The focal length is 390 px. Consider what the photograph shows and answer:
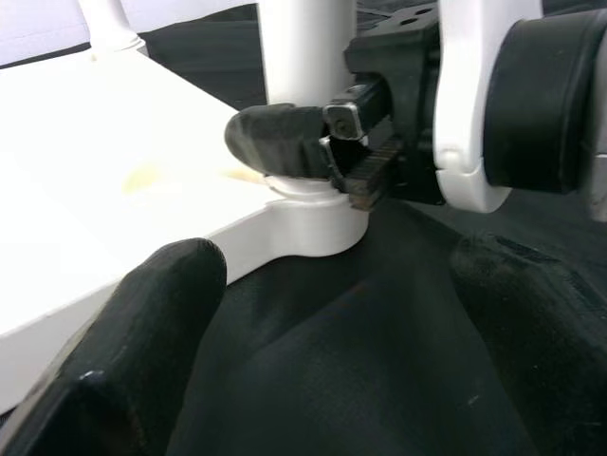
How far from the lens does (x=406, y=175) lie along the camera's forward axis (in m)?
0.129

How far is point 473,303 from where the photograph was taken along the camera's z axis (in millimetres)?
88

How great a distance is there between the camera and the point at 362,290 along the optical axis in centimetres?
18.1

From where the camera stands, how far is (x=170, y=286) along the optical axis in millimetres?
72

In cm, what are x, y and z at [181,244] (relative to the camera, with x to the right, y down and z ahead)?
(-2.8, 0.4, 8.8)

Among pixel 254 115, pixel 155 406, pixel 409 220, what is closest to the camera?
pixel 155 406

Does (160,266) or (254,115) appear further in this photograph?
(254,115)

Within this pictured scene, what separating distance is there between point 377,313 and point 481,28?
0.380 feet

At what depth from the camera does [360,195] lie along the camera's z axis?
125 mm

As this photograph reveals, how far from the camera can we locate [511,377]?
75 millimetres

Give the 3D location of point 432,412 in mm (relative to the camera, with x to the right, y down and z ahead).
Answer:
(44, 66, 136)

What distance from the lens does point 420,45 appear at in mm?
108

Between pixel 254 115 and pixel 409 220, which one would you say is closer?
pixel 254 115

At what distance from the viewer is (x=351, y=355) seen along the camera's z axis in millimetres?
157

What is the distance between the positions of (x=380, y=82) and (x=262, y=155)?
61mm

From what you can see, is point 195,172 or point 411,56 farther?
point 195,172

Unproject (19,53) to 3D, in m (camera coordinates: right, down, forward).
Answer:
(-0.350, -0.212, 0.470)

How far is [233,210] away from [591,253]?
17.0cm

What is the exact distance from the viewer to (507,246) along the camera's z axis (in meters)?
0.080

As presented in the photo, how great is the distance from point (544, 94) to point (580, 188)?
0.029 meters

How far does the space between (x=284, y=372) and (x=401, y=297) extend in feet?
0.204

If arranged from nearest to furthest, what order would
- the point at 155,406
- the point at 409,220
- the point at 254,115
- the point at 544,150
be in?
the point at 155,406 < the point at 544,150 < the point at 254,115 < the point at 409,220

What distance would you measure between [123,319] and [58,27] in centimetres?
56.7
